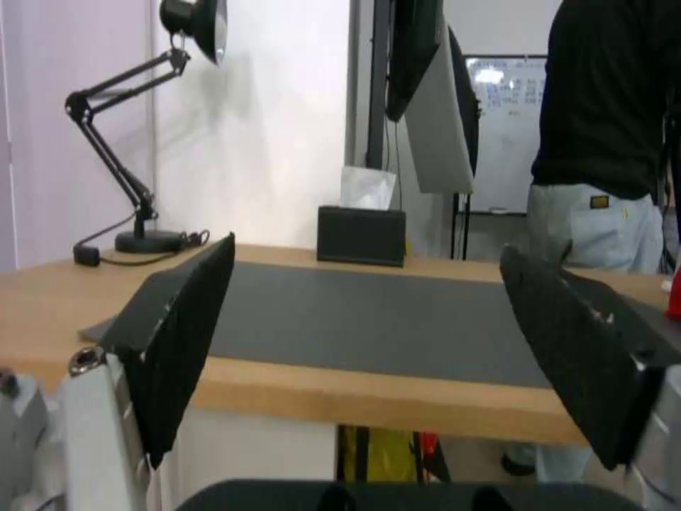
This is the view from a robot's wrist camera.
(1) Looking at this photo, would you say the mat at (369, 319) is nearer to the camera than point (155, 174)?
Solution: yes
(2) I'm wondering how far the mat at (369, 319) is from point (610, 167).
Solution: about 105.3 cm
(3) depth from camera for point (585, 91)
Solution: about 108.6 cm
(4) What's the range from the camera to point (247, 50)?
Solution: about 92.4 cm
(5) Does point (610, 167) lie farther from the camera than point (81, 123)?
Solution: yes
